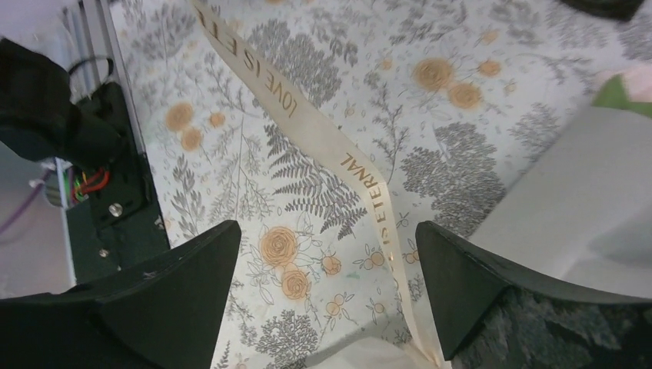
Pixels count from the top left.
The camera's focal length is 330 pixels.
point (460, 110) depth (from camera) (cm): 32.8
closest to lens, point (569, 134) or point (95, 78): point (569, 134)
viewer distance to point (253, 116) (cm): 38.5
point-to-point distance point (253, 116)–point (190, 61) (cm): 13.5
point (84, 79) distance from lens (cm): 47.2
